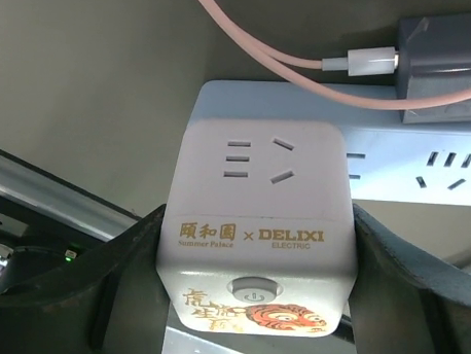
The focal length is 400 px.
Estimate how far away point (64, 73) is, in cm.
17.3
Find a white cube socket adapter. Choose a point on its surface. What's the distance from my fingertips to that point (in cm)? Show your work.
Where the fingertips would meet: pixel (258, 212), depth ≈ 14.9 cm
White cube socket adapter: pixel (256, 256), depth ≈ 10.4 cm
Forward = object depth − fingertip depth = 10.4 − 14.9 = -4.5 cm
Right of the fingertips ≈ -0.1 cm
Down from the fingertips ≈ 0.6 cm
Total distance = √(forward² + right² + down²) = √((-4.5)² + (-0.1)² + 0.6²) = 4.5 cm
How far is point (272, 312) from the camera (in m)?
0.12
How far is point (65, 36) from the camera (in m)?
0.16
